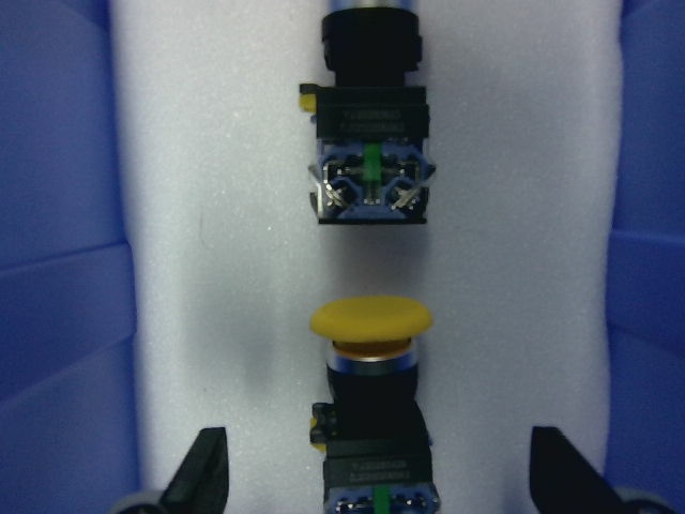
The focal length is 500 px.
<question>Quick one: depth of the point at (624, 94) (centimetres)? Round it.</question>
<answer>17 cm</answer>
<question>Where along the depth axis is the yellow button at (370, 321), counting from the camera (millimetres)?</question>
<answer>157 mm</answer>
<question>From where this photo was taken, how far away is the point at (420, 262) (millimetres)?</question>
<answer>174 mm</answer>
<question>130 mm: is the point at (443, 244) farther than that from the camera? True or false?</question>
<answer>True</answer>
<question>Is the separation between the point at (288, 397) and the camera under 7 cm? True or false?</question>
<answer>False</answer>
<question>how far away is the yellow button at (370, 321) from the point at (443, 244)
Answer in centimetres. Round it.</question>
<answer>4 cm</answer>
